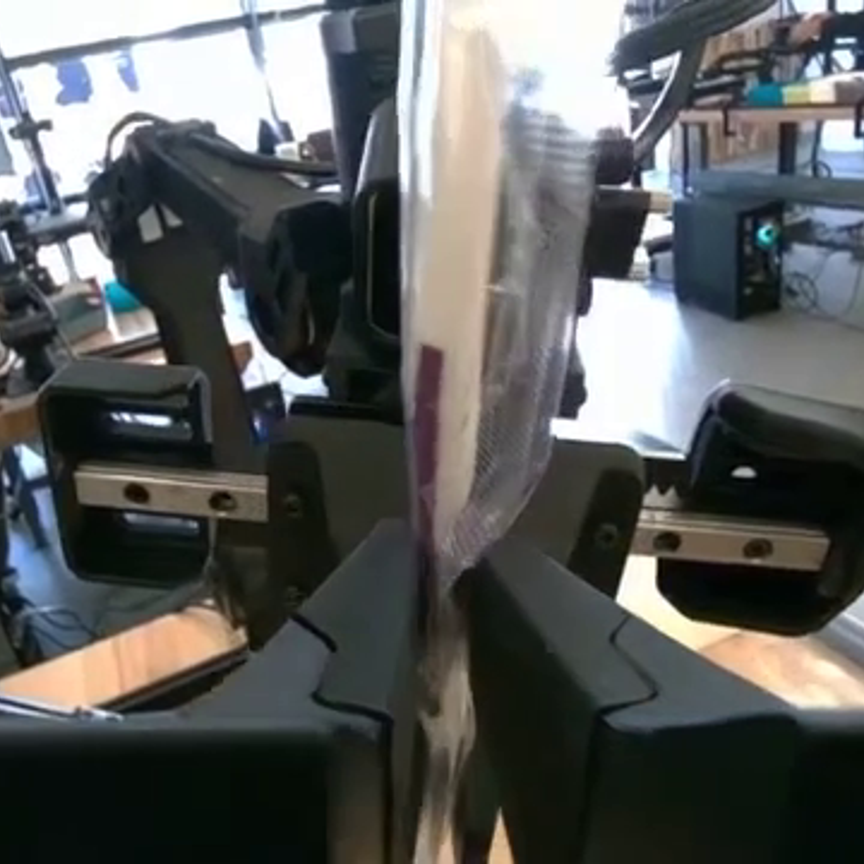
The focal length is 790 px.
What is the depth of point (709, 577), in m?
0.194
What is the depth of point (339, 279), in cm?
26.4
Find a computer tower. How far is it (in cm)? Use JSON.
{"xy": [728, 243], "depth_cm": 327.2}
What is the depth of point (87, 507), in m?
0.192
